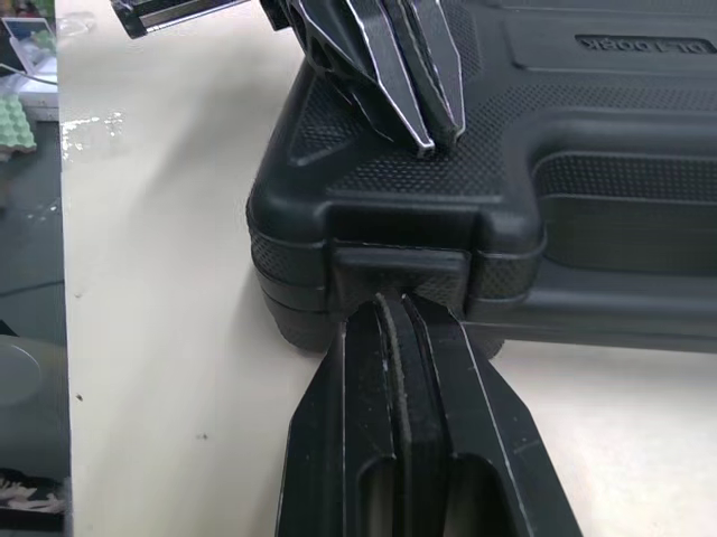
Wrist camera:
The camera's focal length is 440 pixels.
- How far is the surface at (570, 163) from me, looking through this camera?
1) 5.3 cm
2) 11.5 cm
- 2
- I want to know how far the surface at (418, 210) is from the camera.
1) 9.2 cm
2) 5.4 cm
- 1
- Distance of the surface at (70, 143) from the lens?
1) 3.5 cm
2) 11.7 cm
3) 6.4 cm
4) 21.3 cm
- 4
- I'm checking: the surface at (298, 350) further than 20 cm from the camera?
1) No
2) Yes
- 1
